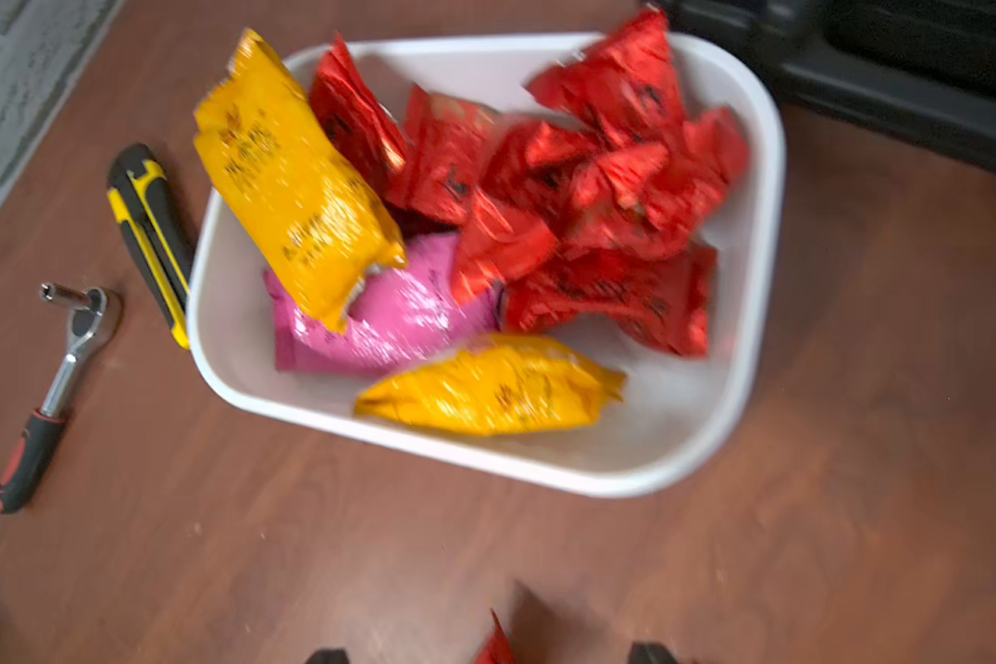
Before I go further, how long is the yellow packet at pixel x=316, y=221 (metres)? Somewhere around 0.102 m.
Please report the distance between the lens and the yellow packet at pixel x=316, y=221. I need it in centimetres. Its depth is about 22.0 cm.
